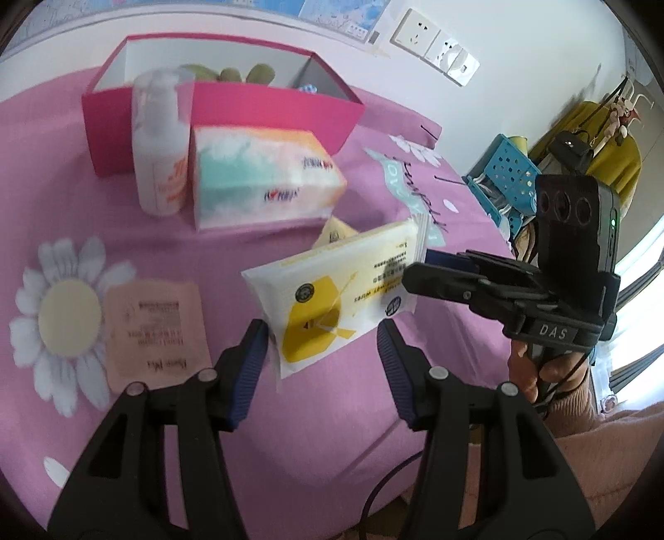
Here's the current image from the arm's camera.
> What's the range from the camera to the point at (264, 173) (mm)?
174 mm from the camera.
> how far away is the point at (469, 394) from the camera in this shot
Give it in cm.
Around 6.5 cm.
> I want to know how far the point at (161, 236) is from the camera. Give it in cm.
About 17.1 cm.
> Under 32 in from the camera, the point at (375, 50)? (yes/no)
Yes.
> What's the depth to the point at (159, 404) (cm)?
6.1 cm or so.
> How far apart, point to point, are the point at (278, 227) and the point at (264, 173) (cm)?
They're about 5.6 cm apart.
